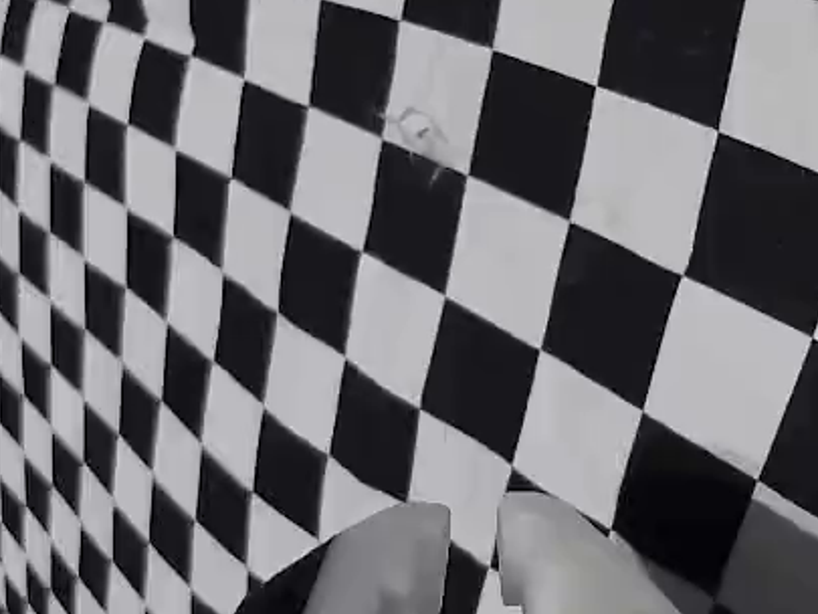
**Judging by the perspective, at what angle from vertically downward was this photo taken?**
48 deg

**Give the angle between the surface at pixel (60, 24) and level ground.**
5 deg

